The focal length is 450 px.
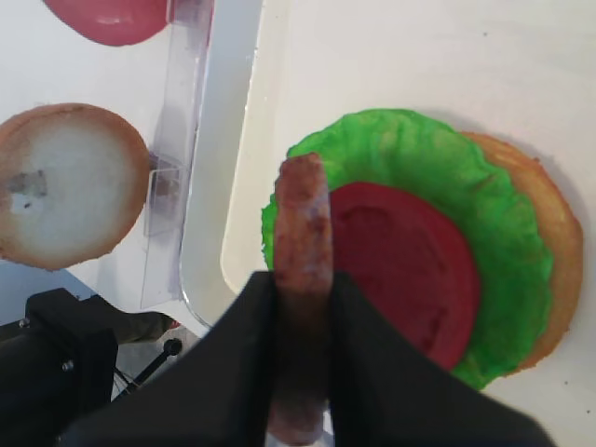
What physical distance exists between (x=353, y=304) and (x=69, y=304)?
369 mm

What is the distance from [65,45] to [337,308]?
32.8 centimetres

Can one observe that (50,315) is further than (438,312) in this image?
Yes

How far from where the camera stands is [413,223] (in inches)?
6.50

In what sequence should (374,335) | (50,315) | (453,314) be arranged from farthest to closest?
(50,315)
(453,314)
(374,335)

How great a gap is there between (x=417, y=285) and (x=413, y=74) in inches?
3.42

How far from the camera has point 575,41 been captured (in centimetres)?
15.6

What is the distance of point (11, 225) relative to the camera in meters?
0.225

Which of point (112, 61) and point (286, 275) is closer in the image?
point (286, 275)

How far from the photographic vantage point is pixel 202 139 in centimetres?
23.5

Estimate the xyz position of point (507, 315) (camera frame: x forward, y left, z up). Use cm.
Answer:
(15.8, -7.1, -3.7)

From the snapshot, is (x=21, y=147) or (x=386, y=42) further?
(x=21, y=147)

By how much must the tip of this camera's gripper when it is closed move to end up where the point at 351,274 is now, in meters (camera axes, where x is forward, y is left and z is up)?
(0.061, -0.021, -0.001)

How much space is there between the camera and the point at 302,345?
10.8 cm

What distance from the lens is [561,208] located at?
0.151m

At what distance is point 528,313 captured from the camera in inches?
6.05

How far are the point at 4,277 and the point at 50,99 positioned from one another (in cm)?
59.9

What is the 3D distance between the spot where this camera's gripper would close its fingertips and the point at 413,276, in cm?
6.1

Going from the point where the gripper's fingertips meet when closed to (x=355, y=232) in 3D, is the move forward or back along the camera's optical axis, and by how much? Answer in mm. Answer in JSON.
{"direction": "forward", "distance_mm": 58}

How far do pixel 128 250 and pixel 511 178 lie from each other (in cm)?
26.1

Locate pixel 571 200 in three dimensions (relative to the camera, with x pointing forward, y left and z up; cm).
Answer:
(16.3, -9.6, 0.3)

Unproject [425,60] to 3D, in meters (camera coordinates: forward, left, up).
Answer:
(0.186, -0.051, 0.061)

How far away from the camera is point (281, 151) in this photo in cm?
23.5

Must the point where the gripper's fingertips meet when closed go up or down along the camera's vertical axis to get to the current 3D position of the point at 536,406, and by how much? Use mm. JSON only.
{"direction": "down", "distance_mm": 52}

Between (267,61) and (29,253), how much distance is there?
15.8 centimetres

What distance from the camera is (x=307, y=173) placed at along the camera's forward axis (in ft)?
0.410

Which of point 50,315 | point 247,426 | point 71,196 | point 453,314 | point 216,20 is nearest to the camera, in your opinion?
point 247,426
